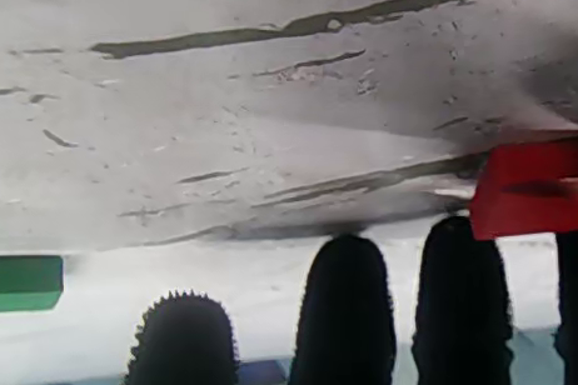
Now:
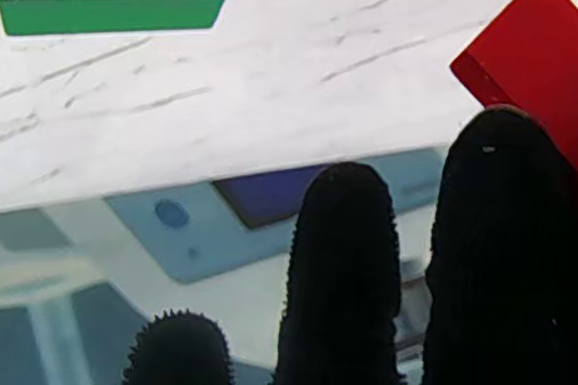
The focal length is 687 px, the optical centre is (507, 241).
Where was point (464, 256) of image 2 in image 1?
on the gripper
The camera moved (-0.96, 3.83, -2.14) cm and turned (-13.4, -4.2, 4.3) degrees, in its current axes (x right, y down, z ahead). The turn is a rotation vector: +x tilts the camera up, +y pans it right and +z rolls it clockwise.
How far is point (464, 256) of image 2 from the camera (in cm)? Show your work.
In image 1: it moves with the camera, so can't triangulate
Depth ~ 10.2 cm
